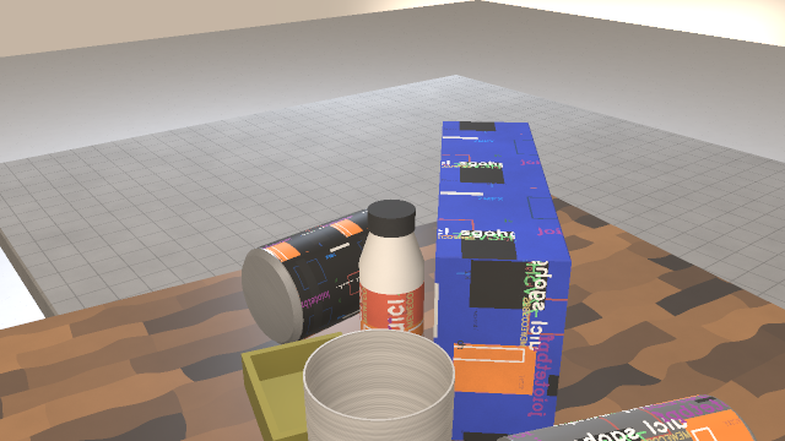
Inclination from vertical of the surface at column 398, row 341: 0 deg
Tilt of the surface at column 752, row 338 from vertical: 90 deg
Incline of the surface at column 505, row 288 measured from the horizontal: 90 deg
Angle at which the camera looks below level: 24 deg
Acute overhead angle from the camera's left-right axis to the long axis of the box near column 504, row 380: 86 deg
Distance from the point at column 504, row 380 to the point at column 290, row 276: 6 in
